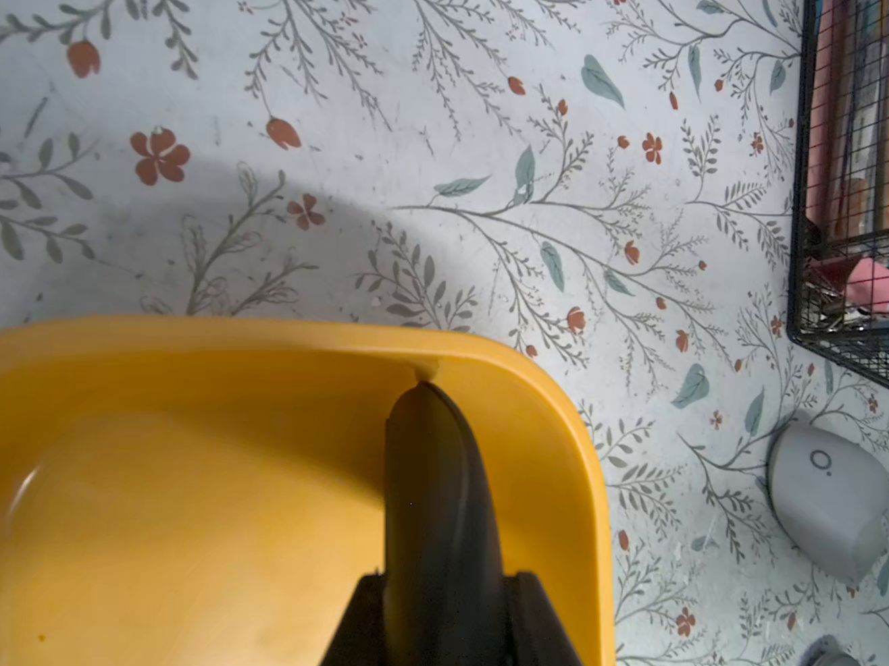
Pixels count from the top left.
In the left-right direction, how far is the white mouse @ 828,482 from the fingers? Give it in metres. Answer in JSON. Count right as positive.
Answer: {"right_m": 0.222}
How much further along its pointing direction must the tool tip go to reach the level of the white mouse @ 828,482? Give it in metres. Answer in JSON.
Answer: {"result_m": 0.135}
